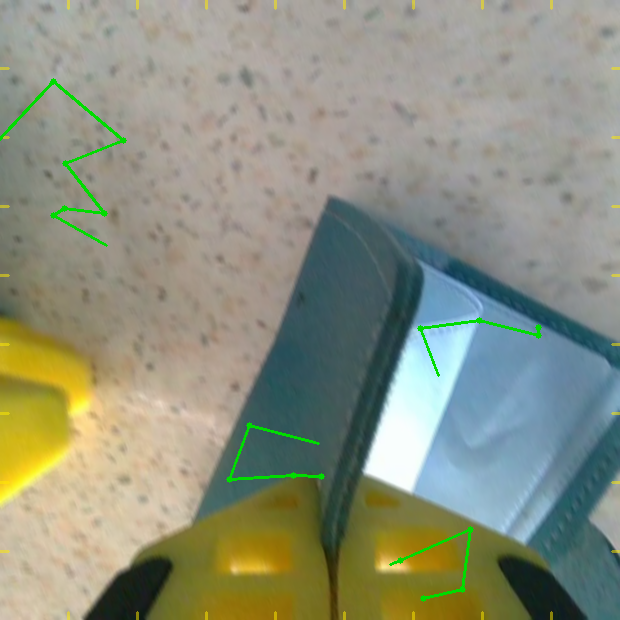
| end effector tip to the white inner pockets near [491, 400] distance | 5.3 centimeters |
